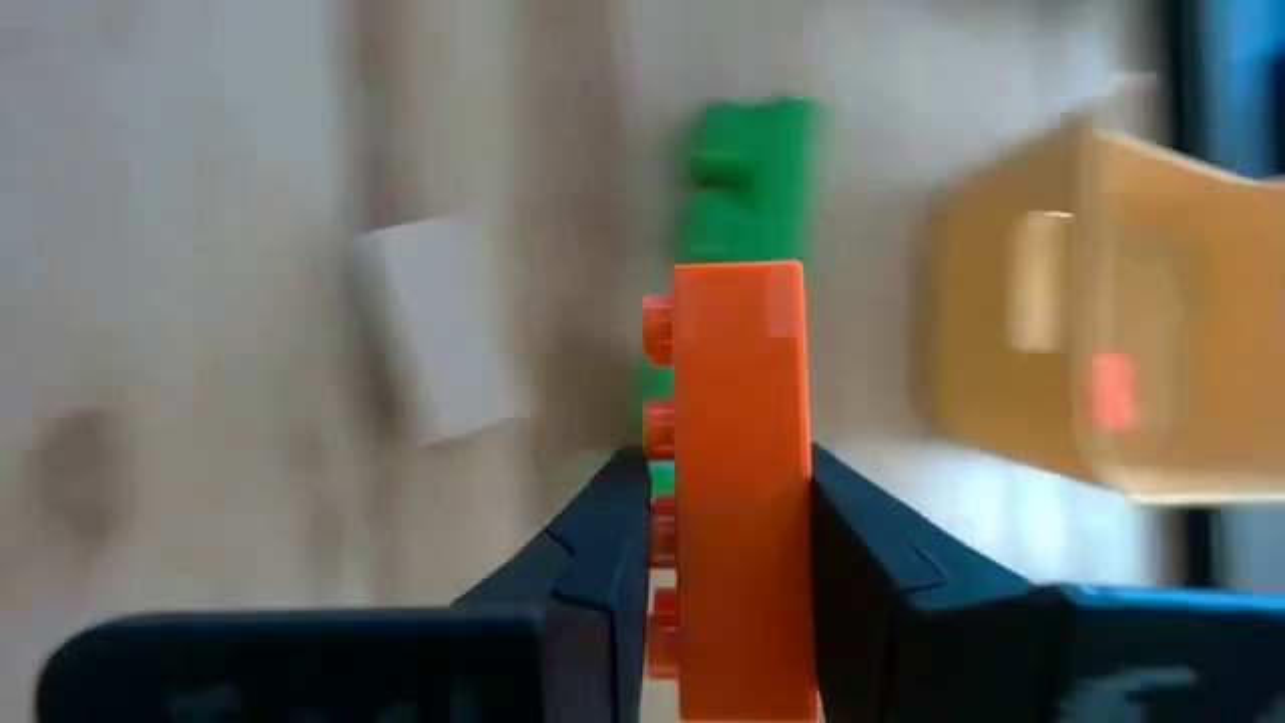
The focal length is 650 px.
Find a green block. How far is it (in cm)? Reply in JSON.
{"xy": [747, 207], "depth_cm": 21.3}
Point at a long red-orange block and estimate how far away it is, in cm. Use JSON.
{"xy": [729, 328], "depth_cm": 9.0}
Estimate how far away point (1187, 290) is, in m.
0.346
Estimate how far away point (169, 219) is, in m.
0.169
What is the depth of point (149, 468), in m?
0.166
